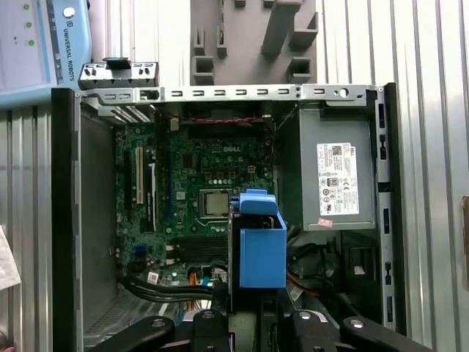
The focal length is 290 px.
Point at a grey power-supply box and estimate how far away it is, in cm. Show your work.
Location: (330, 176)
Edge pixels: (325, 110), (328, 227)
Size in pixels = sqrt((328 - 325)^2 + (227 - 110)^2) = 117 px
Physical size: about 12.6 cm
Depth = focal length * physical size / size in pixels = 290 * 12.6 / 117 = 31.2 cm
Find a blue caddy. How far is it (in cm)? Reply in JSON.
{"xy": [261, 249], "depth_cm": 12.4}
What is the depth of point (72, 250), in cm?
28.9
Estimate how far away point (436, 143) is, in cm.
48.0
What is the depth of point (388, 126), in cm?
30.4
